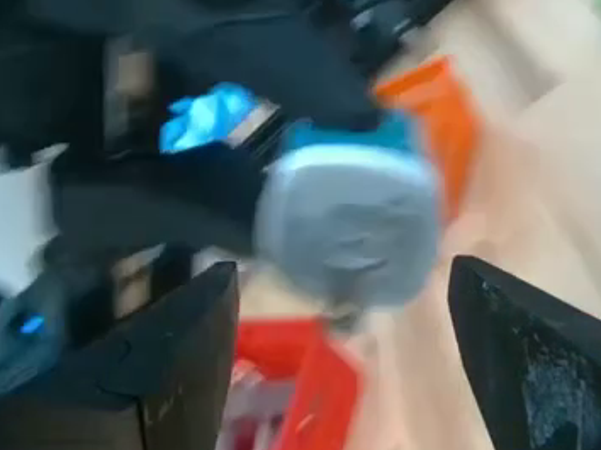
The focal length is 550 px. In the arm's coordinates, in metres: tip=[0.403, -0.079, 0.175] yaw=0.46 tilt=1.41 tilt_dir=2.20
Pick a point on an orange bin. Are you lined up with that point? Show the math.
Orange bin: at (440, 90)
Where the gripper would land if it went straight down: (350, 284)
Offset right in the image: about 0.005 m
Offset up in the image: about 0.267 m
Image right, in the arm's axes = (cos(yaw), sin(yaw)) = (cos(0.46), sin(0.46)) = (0.896, 0.444)
Image up, in the arm's axes = (-sin(yaw), cos(yaw)) = (-0.444, 0.896)
Move = offset right * image right + offset up * image up = 0.005 * (0.896, 0.444) + 0.267 * (-0.444, 0.896) = (-0.114, 0.241) m
New position = tip + move = (0.403, -0.079) + (-0.114, 0.241) = (0.289, 0.162) m
Distance to move = sqrt((-0.114)^2 + 0.241^2) = 0.267 m
Lined up (within 0.02 m)? 0.267 >= 0.02, so no
